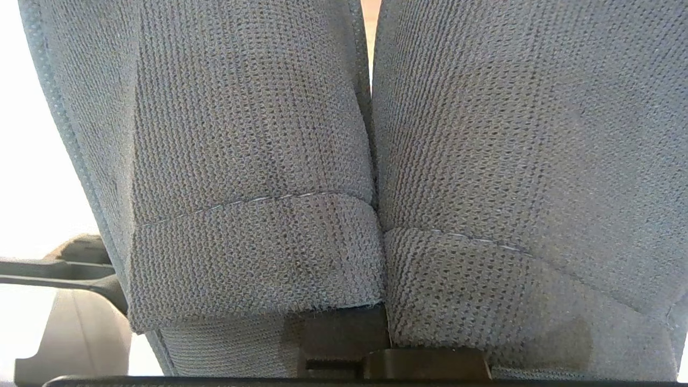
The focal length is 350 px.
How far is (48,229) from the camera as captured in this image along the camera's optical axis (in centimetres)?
54.1

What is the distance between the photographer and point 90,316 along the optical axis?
1.001ft

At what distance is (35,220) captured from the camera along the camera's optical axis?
0.540 metres

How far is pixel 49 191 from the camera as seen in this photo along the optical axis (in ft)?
1.771

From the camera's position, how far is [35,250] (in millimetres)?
539

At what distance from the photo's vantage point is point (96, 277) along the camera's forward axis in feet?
1.172

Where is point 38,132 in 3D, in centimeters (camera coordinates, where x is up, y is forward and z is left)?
(9.6, 53.6, 47.2)

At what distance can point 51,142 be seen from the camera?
0.537 meters

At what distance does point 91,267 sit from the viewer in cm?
36.9

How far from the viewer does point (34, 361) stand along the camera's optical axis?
30.9 centimetres

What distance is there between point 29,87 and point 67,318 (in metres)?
0.428

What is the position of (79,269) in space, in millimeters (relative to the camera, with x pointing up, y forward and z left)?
(-78, 361, 276)

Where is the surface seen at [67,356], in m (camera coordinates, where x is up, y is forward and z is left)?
(-0.145, 0.309, 0.246)
